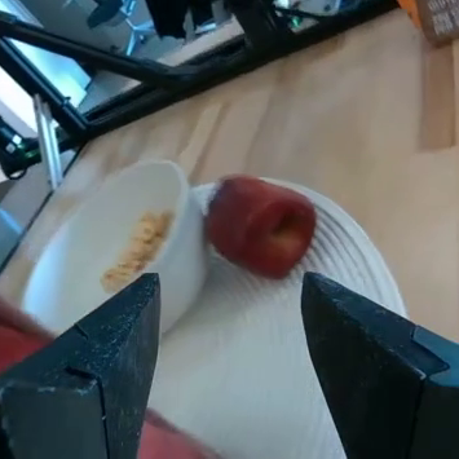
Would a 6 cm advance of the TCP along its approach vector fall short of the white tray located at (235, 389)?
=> yep
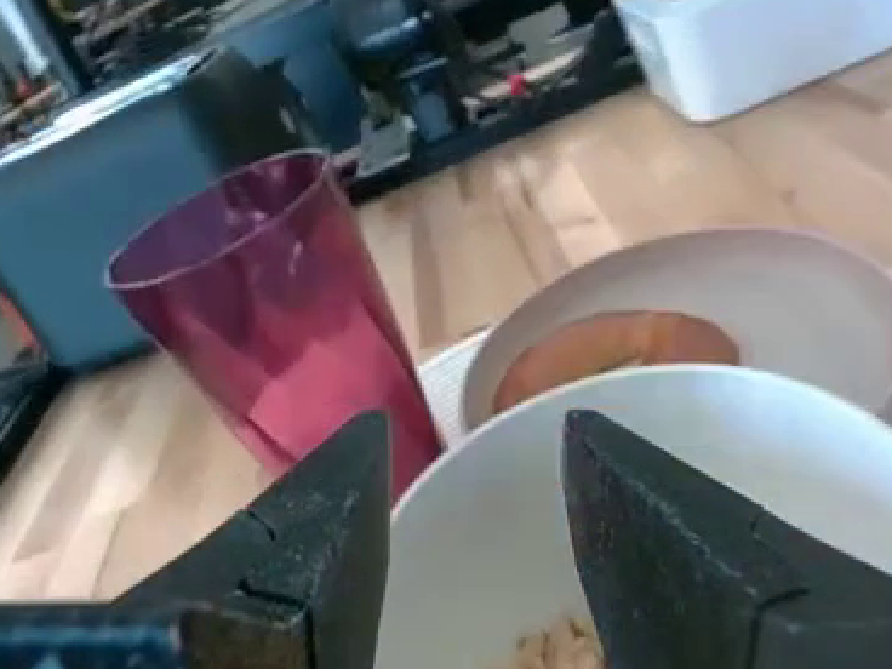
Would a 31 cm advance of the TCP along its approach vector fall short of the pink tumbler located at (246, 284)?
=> nope
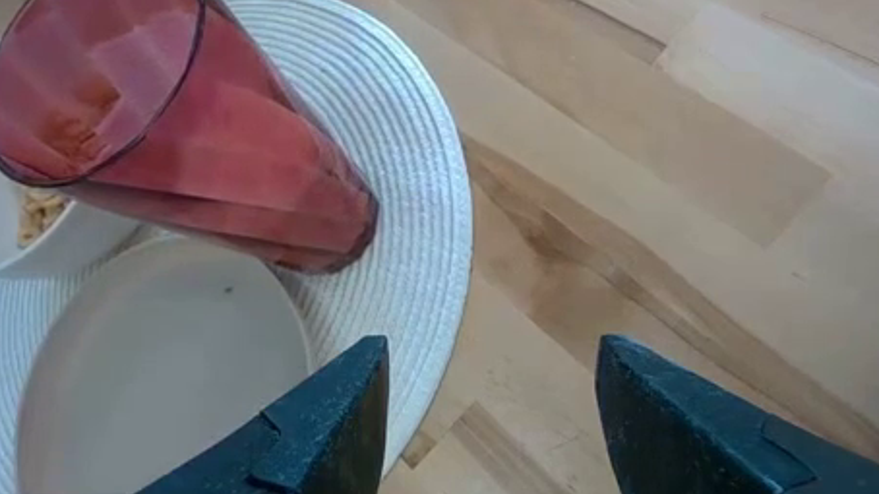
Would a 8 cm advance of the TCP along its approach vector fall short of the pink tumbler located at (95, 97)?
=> yep
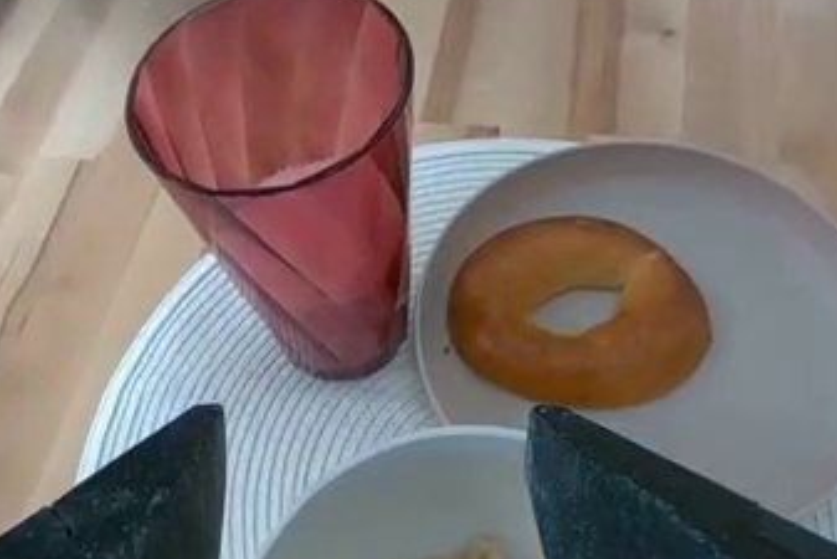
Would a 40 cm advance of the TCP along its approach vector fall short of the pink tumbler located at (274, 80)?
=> nope
